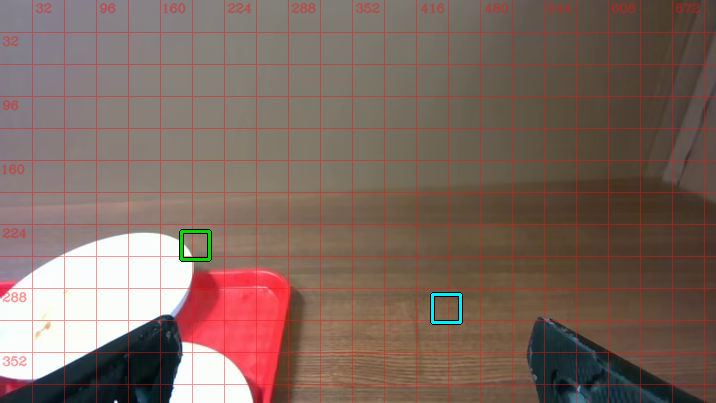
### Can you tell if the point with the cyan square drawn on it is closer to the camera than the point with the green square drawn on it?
Yes.

